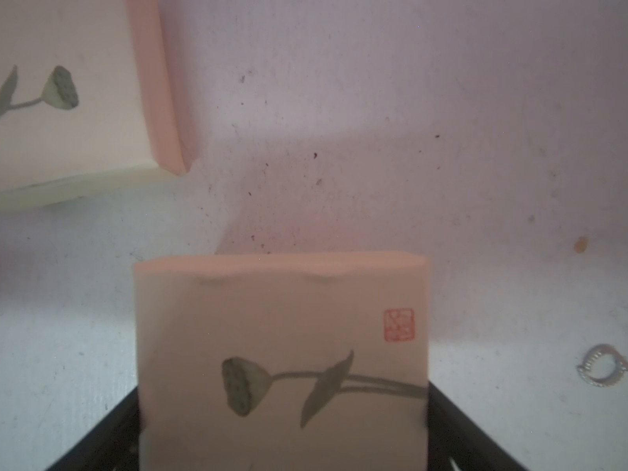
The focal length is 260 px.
Which is closer: the point at <60, 87>, the point at <471, 51>? The point at <60, 87> is the nearer one.
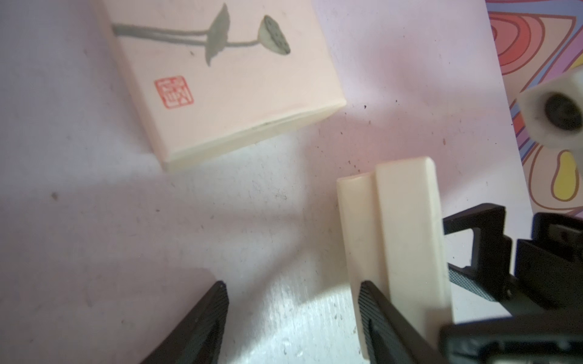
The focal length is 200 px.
Which is closer: the point at <361, 290>, the point at <126, 13>? The point at <126, 13> is the nearer one.
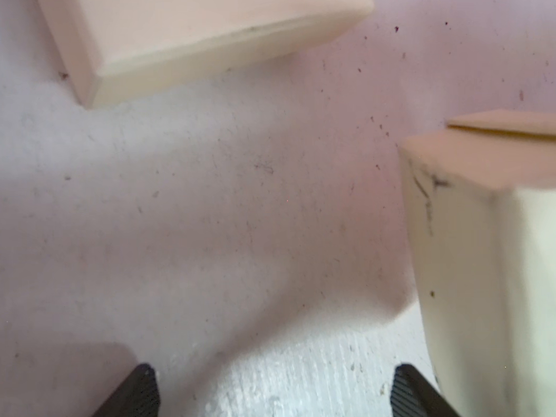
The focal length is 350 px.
Which is closer: the point at <167, 306>, the point at <339, 139>? The point at <167, 306> is the nearer one.
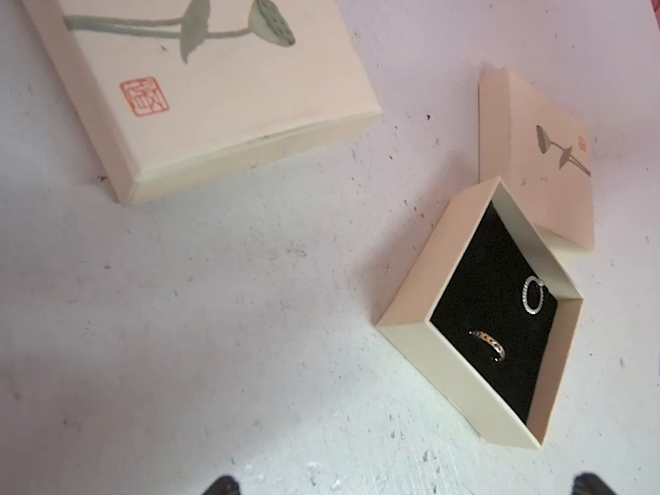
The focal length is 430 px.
Which is closer: the point at <312, 24>, the point at <561, 75>? The point at <312, 24> is the nearer one.
